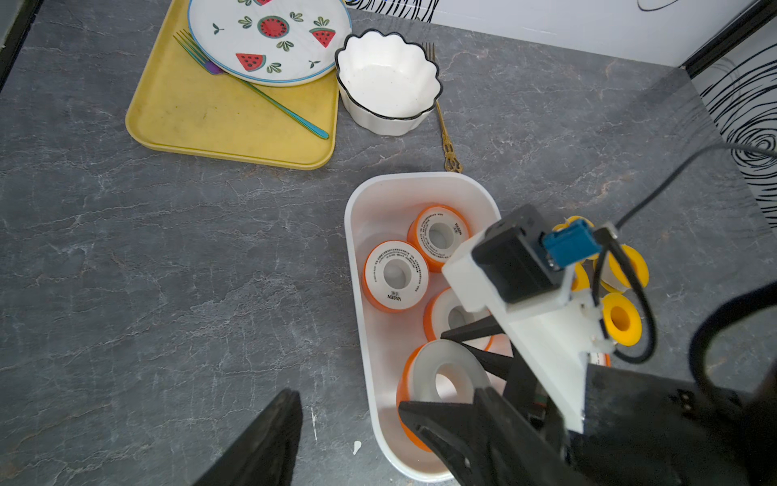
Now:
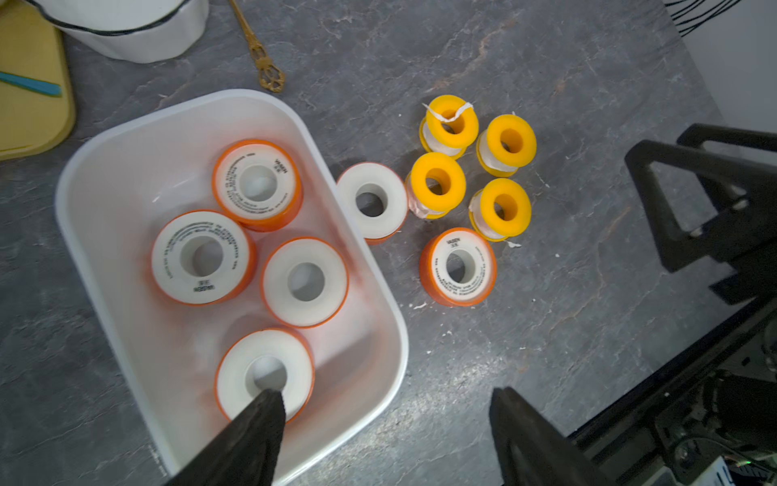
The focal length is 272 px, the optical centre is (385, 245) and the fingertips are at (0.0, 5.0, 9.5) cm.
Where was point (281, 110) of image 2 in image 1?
[483, 195]
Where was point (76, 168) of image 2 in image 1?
[359, 192]
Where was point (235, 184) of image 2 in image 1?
[426, 231]
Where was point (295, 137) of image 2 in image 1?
[480, 213]
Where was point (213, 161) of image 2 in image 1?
[416, 211]
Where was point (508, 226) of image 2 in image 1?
[621, 335]
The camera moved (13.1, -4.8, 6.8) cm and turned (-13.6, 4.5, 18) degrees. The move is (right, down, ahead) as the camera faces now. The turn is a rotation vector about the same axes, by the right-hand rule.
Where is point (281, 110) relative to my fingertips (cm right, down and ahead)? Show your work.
Match in image 1: (483, 195)
Lens distortion: small
Without the rotation = (483, 195) rotated by (13.6, -4.5, -18) degrees = (435, 100)
Disparity in x = 435 - 281 = 154 px
Pixels from centre = 435 - 385 = 50 px
Depth = (focal length × move right - pixels from centre × move ahead) / disparity = (272 × 13.1 - 50 × 6.8) / 154 = (3563.2 - 340) / 154 = 3223.2 / 154 = 20.9 cm
Right of the camera ≈ -8.1 cm
Down from the camera ≈ -9.7 cm
Offset = (right, down, depth) - fingertips = (-8.1, -9.7, 20.9) - (0.0, 5.0, 9.5) = (-8.1, -14.7, 11.4) cm
Between the fingers? no
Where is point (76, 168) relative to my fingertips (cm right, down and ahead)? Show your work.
Match in image 1: (359, 192)
Lens distortion: small
Without the rotation = (359, 192) rotated by (13.6, -4.5, -18) degrees = (307, 136)
Disparity in x = 307 - 76 = 231 px
Pixels from centre = 307 - 385 = -78 px
Depth = (focal length × move right - pixels from centre × move ahead) / disparity = (272 × 13.1 - (-78) × 6.8) / 231 = (3563.2 - (-530.4)) / 231 = 4093.6 / 231 = 17.7 cm
Right of the camera ≈ -20.2 cm
Down from the camera ≈ -4.7 cm
Offset = (right, down, depth) - fingertips = (-20.2, -4.7, 17.7) - (0.0, 5.0, 9.5) = (-20.2, -9.7, 8.2) cm
Between the fingers? no
